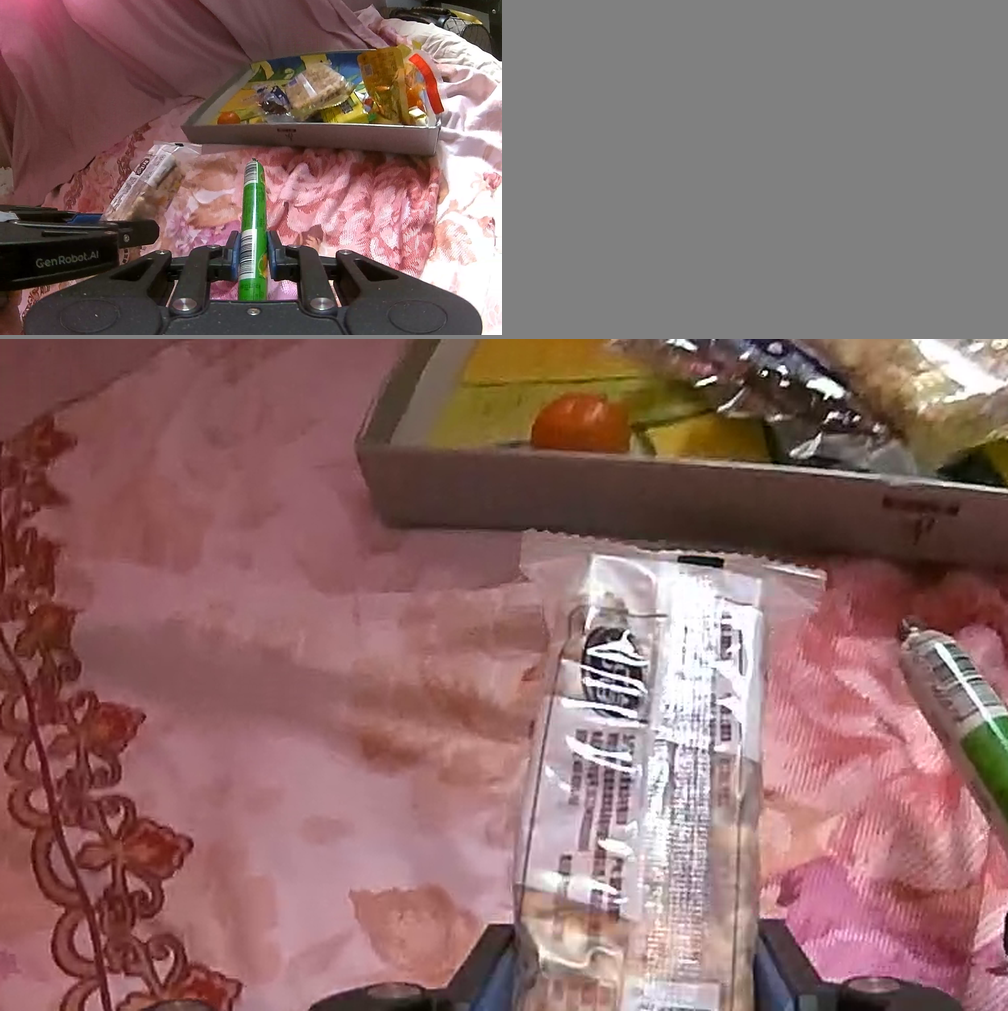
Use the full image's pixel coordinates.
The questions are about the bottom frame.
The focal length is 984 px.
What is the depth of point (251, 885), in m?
0.246
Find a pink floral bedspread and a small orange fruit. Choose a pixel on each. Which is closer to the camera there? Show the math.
Pink floral bedspread: pixel (35, 719), depth ≈ 27.6 cm
Small orange fruit: pixel (582, 422), depth ≈ 31.9 cm
Depths: 27.6 < 31.9
Answer: pink floral bedspread
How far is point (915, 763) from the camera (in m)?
0.264
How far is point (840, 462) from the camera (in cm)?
29.6
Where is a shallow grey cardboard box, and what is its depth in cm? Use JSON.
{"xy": [866, 528], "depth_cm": 29.8}
